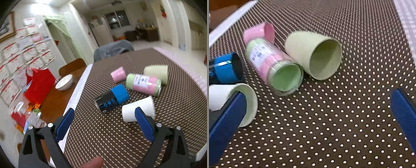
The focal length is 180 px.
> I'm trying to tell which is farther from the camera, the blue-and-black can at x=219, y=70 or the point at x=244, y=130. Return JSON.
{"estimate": "blue-and-black can at x=219, y=70"}
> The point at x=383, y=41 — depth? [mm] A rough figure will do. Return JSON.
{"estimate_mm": 375}
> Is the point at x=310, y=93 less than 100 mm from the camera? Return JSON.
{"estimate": false}
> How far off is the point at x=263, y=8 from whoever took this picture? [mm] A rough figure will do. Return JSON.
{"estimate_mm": 683}
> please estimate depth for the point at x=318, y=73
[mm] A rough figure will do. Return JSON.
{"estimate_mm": 333}
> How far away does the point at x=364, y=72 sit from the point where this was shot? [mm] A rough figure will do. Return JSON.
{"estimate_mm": 327}
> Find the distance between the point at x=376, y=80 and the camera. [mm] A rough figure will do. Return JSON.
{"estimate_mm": 306}
